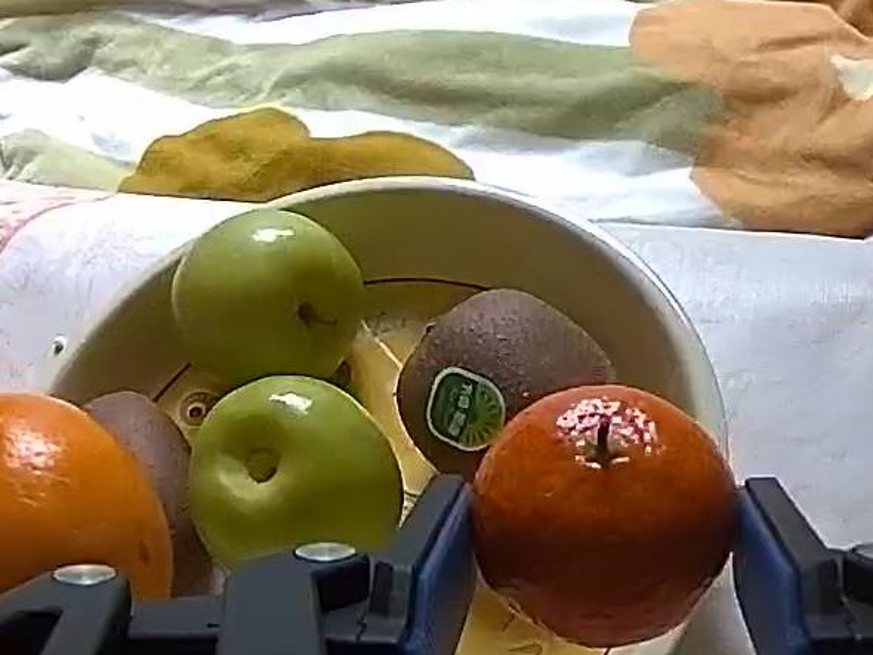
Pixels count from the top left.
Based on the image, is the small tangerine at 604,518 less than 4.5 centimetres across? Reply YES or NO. YES
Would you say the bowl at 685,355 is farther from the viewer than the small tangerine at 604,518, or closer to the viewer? farther
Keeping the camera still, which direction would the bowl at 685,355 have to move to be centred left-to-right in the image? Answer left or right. left
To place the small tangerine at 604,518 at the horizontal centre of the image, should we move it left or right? left
